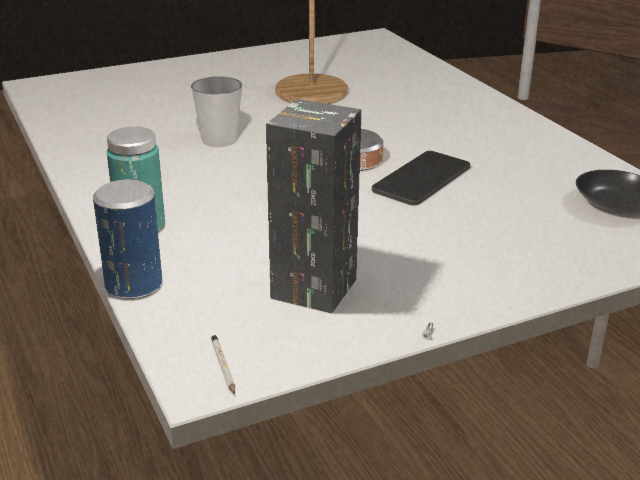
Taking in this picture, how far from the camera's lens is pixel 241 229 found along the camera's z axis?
45.48 inches

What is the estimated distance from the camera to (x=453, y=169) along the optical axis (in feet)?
4.247

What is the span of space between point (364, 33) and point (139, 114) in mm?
600

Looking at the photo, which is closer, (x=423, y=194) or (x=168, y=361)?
(x=168, y=361)

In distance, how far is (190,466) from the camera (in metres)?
1.809

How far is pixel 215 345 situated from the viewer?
930 mm

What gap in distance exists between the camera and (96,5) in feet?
11.658

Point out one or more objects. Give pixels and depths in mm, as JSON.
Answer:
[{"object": "can", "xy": [128, 238], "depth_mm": 971}, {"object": "pen", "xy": [223, 363], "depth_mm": 903}]

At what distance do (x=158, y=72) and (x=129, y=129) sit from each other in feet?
1.928

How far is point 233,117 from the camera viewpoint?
1.358 meters

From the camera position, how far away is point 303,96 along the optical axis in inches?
60.10

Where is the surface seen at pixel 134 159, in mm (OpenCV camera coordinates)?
(-223, -97, 1079)

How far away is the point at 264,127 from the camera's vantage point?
1.445m

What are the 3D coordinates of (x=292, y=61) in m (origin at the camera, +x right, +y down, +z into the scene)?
(-0.053, -0.344, 1.725)

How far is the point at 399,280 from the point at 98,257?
1.203 ft

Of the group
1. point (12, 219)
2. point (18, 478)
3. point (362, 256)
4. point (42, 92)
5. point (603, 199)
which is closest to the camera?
point (362, 256)

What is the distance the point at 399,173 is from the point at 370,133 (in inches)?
3.68

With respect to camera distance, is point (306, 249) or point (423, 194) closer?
point (306, 249)
